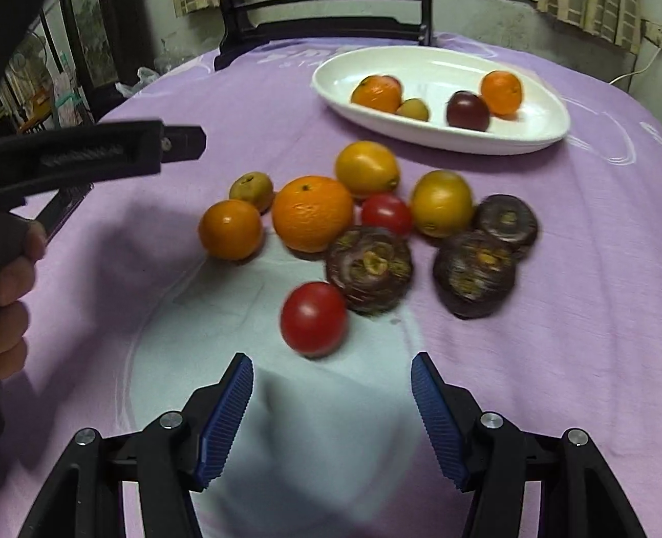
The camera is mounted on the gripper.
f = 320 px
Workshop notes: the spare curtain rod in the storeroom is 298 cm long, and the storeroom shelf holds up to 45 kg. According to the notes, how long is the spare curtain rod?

The spare curtain rod is 298 cm long.

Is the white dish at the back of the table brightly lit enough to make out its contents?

Yes, clearly visible

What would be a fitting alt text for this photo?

A two-jawed gripper reaches toward assorted fruit on a purple tablecloth, with more fruit on a white dish behind.

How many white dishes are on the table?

One

Could you estimate how far the spot at (545, 382) is from the camera?

Approximately 11.6 centimeters.

